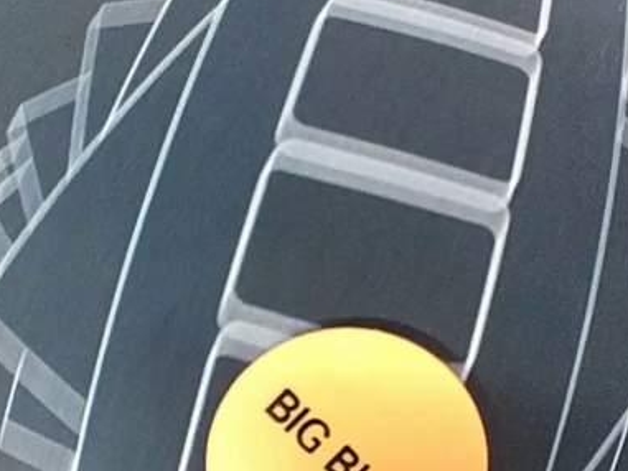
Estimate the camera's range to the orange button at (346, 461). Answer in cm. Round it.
Roughly 9 centimetres.
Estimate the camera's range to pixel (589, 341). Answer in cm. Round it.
Roughly 10 centimetres.
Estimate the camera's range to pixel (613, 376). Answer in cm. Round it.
Roughly 9 centimetres.
